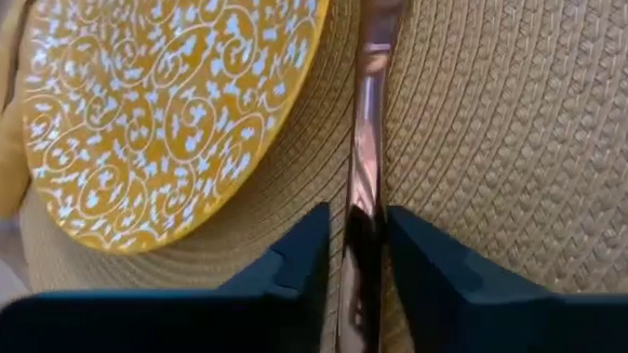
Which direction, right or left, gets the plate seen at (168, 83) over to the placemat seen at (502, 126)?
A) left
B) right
B
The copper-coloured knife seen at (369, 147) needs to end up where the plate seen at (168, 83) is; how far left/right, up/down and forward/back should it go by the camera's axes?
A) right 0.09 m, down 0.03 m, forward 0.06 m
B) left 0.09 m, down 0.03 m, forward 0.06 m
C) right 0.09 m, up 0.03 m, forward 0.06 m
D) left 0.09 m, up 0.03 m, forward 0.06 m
D
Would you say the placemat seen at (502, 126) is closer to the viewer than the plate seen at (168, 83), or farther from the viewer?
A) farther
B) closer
B
